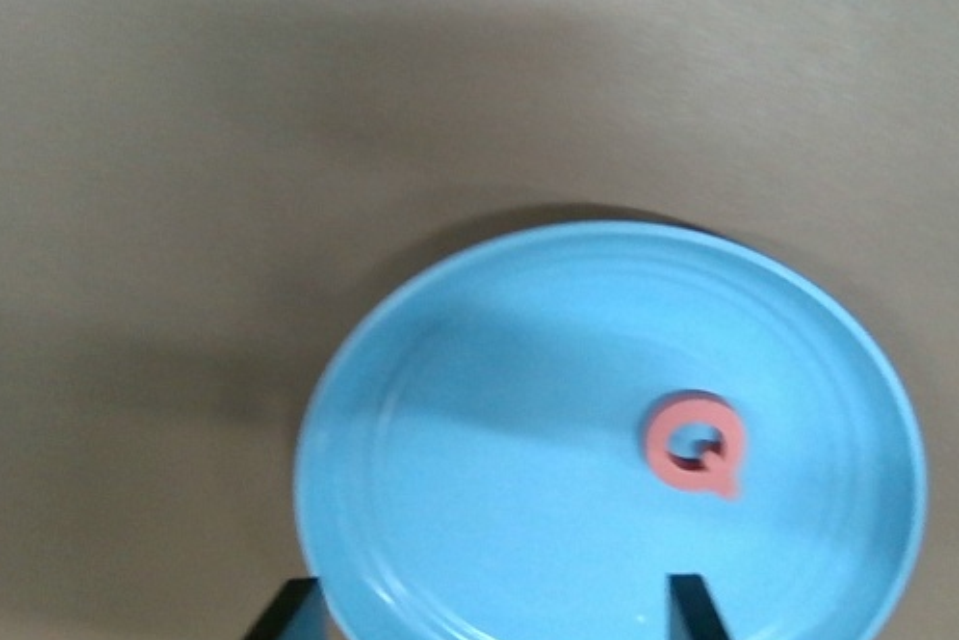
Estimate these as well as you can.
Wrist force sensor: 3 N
1. tool tip to the light-blue plate located at column 503, row 480, distance please
In inches, please.
3.5 inches
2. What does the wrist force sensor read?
The wrist force sensor reads 3 N.
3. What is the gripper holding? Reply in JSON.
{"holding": null}
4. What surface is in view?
It is a plain, brownish-grey flat surface.
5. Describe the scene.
A light-blue plate sits on a plain brownish surface, with a reddish-pink letter Q lying on it. Two dark gripper fingertips show at the bottom edge of the view, and soft shadows fall across the surface and plate.
